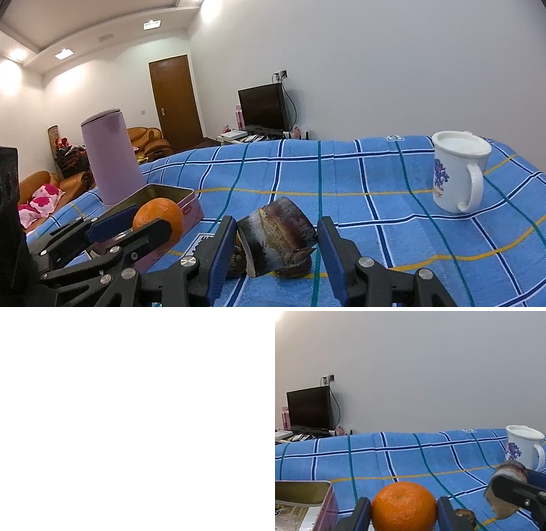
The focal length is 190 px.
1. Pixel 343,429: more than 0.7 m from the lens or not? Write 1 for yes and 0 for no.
1
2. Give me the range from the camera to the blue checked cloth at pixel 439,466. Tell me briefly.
Looks like 0.39 m.
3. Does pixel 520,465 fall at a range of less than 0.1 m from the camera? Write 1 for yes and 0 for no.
0
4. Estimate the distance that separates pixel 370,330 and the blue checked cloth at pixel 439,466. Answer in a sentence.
I'd say 1.52 m.
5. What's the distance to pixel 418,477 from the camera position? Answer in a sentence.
The depth is 0.34 m.
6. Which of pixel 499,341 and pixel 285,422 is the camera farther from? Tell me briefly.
Looks like pixel 285,422.
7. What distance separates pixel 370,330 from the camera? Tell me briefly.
Roughly 1.51 m from the viewpoint.
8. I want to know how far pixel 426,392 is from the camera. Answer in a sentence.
The depth is 1.43 m.
